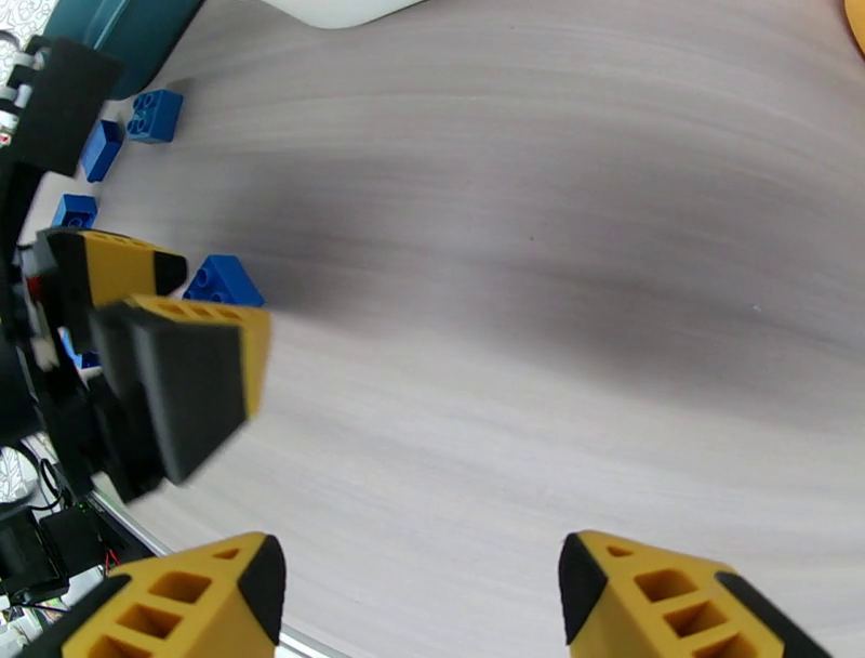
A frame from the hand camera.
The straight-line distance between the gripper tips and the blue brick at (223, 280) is sixteen centimetres.
